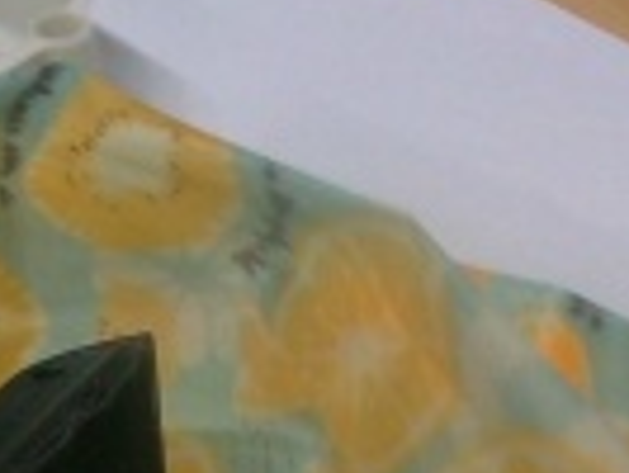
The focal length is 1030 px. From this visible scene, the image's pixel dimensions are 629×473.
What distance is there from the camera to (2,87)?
216mm

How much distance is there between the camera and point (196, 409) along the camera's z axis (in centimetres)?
21.4

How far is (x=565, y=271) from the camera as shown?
289 millimetres

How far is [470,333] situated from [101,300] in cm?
9.1

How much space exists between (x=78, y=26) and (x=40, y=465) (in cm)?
24.0

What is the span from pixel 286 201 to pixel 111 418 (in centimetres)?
11.8

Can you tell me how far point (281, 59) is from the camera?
1.156ft

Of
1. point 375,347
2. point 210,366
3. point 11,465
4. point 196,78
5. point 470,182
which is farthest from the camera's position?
point 196,78

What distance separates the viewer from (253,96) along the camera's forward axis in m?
0.339

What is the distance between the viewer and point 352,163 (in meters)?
0.319

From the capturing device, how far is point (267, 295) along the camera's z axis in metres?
0.220

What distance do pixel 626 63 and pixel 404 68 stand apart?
7.8 centimetres

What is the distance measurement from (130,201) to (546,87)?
0.578ft

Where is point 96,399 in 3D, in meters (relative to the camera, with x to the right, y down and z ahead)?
(-0.017, 0.013, 0.084)

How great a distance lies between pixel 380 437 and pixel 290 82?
177 mm

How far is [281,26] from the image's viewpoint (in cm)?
36.4

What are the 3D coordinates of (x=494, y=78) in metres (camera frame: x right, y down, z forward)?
(0.061, -0.053, 0.346)

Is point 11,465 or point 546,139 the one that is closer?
point 11,465

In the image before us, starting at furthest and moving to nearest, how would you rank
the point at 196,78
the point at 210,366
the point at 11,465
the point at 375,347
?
the point at 196,78, the point at 210,366, the point at 375,347, the point at 11,465

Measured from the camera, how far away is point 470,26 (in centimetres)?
36.4

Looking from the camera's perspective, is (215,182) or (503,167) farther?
(503,167)

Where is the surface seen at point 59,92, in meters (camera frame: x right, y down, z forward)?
(-0.049, -0.028, 0.217)

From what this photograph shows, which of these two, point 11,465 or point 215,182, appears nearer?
point 11,465
